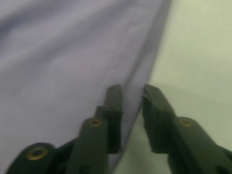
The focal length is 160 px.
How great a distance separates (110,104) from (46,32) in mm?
76

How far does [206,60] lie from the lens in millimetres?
118

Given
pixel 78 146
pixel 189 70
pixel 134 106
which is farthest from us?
pixel 189 70

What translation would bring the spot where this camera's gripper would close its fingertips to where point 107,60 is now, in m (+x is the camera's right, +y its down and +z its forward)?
(-0.016, -0.024, -0.009)

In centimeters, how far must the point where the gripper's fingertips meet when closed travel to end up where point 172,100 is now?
3.1

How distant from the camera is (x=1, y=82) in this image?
4.16 inches

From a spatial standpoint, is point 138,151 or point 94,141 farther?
point 138,151

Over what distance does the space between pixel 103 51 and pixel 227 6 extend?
0.11 metres

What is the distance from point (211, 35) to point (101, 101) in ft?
0.33

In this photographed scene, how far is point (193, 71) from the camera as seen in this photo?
0.12 meters

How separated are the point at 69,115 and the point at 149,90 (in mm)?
51

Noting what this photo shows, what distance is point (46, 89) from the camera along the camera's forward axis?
10.1 centimetres

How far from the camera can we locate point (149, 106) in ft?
0.27

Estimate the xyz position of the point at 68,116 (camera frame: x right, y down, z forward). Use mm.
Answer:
(-29, 18, 97)

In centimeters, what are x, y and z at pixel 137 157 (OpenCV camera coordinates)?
(1.5, 4.9, 10.9)

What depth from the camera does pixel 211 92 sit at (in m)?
0.11

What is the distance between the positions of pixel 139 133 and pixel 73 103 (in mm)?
44

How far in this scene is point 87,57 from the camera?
10.6 cm

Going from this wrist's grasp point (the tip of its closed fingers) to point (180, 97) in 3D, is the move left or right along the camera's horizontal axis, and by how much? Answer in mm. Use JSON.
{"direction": "right", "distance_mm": 37}

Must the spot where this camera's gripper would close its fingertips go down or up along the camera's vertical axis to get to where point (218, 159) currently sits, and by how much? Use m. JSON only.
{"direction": "down", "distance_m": 0.017}

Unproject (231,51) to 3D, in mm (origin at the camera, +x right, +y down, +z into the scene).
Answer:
(88, -27, 118)

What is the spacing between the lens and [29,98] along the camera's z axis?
10.1cm

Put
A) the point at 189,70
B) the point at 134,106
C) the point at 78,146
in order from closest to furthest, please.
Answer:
the point at 78,146 → the point at 134,106 → the point at 189,70

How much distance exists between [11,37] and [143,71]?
0.10 meters

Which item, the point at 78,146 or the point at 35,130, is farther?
the point at 35,130

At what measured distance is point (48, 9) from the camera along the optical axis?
0.384ft

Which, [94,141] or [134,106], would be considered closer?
[94,141]
